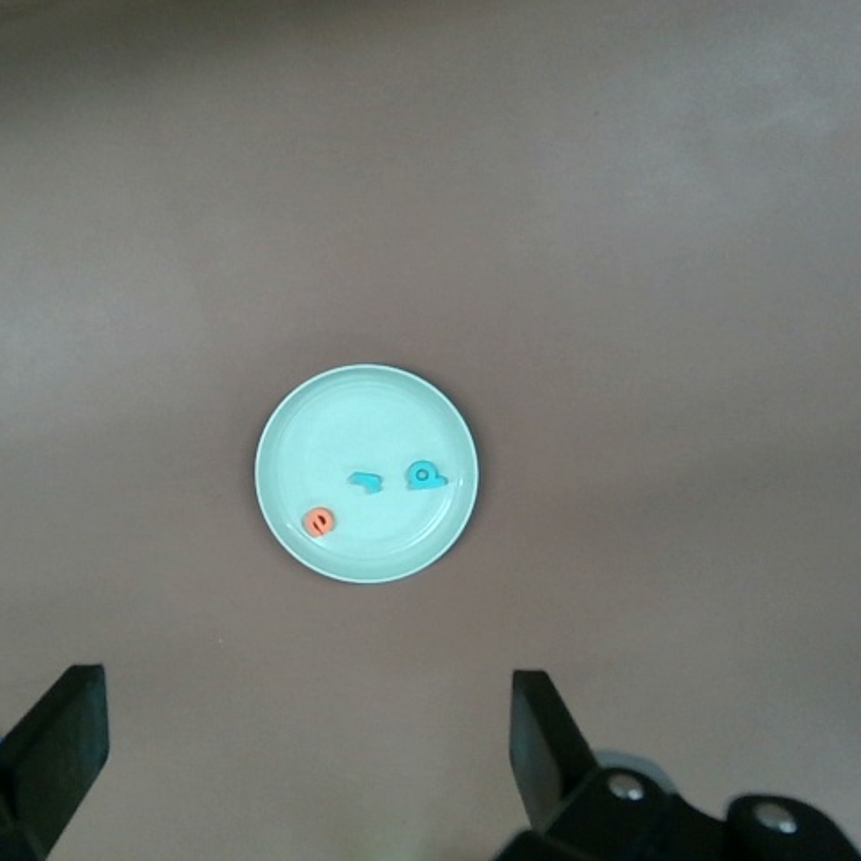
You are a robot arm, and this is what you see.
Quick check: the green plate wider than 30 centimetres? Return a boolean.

false

